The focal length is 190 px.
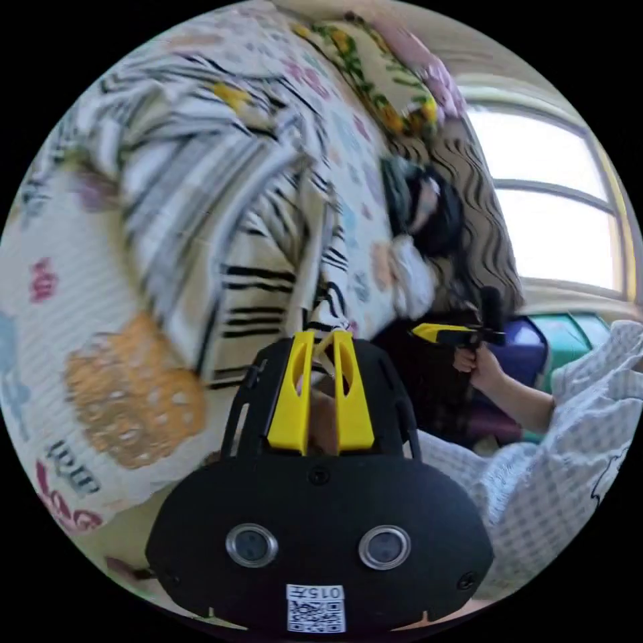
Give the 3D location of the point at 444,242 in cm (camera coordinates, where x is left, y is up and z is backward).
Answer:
(-45.7, 32.8, -58.4)

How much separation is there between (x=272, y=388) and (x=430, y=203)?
2.372 feet

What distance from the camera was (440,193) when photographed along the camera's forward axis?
0.480m

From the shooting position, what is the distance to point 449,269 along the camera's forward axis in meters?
0.703

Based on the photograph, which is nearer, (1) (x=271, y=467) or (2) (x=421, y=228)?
(1) (x=271, y=467)

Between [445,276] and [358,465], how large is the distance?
2.978ft

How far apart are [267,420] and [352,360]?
50 mm

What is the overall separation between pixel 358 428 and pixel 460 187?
0.980 meters

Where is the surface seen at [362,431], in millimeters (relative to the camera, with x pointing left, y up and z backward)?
(-14, -39, -64)

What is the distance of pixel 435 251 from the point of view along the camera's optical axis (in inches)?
24.74

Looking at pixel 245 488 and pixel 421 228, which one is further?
pixel 421 228

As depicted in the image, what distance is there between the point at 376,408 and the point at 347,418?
0.013m

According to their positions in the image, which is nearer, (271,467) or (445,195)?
(271,467)

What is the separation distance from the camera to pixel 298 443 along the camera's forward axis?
60 millimetres

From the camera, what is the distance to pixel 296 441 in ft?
0.199

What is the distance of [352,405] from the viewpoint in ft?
0.241

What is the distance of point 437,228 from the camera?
1.807ft

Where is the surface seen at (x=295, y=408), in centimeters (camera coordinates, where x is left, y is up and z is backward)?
(1.2, -3.3, -7.2)

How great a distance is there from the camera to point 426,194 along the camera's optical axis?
48.0 cm

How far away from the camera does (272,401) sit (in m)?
0.074
